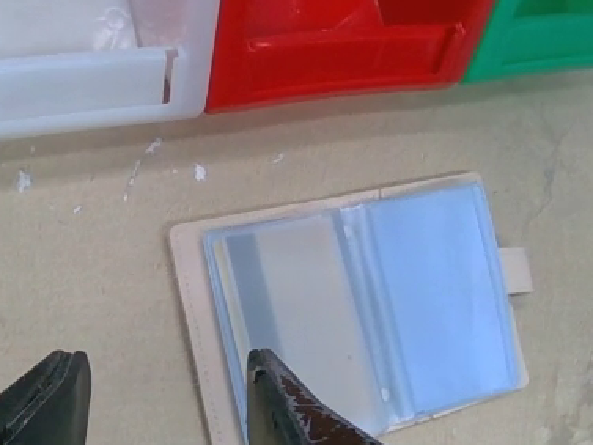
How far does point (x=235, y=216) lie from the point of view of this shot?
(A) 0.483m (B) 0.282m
B

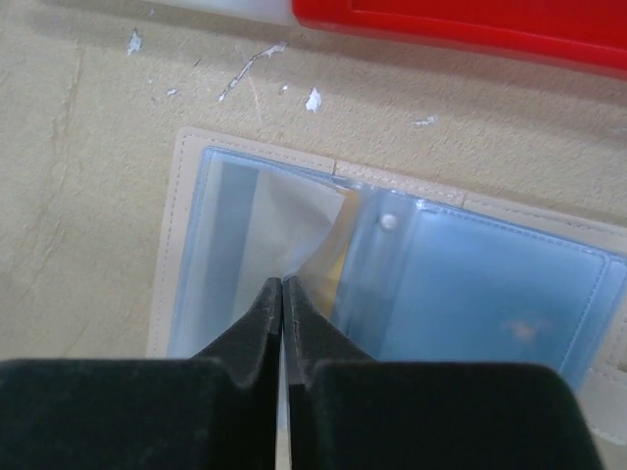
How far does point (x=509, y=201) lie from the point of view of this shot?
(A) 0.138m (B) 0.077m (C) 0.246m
A

